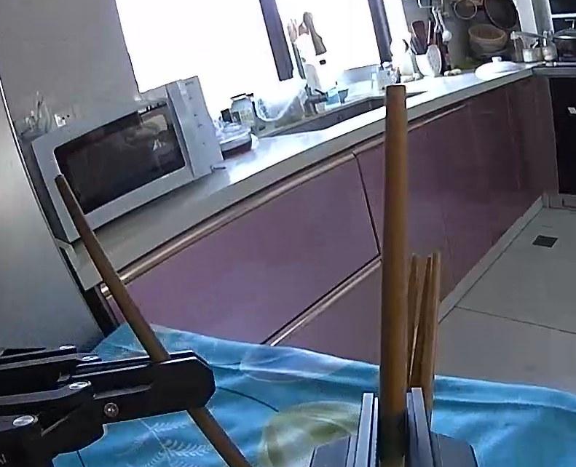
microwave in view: yes
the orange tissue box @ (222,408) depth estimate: not in view
